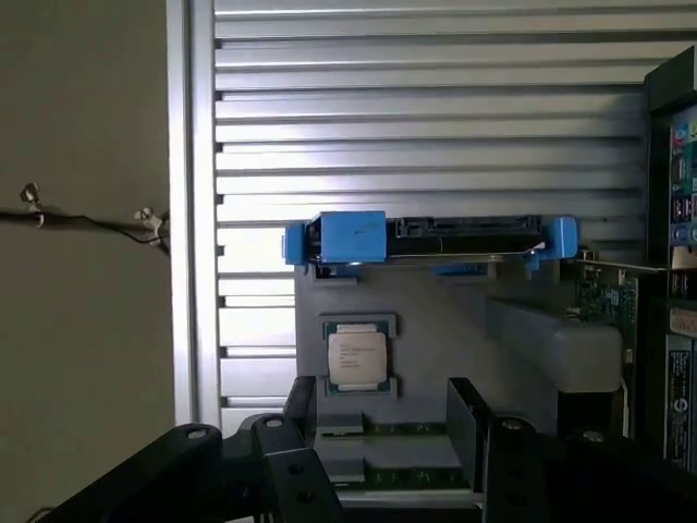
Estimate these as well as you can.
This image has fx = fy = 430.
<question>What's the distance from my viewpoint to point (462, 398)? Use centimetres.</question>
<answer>12.8 cm.</answer>
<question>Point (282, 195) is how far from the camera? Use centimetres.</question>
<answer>It's 32.9 cm away.</answer>
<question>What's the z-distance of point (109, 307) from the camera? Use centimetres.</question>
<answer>It's roughly 115.8 cm from the lens.</answer>
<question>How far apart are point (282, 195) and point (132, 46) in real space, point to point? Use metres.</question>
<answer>roughly 1.127 m</answer>
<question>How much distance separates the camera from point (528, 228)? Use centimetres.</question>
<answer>17.1 cm from the camera.</answer>
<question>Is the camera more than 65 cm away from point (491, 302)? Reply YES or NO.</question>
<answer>NO.</answer>
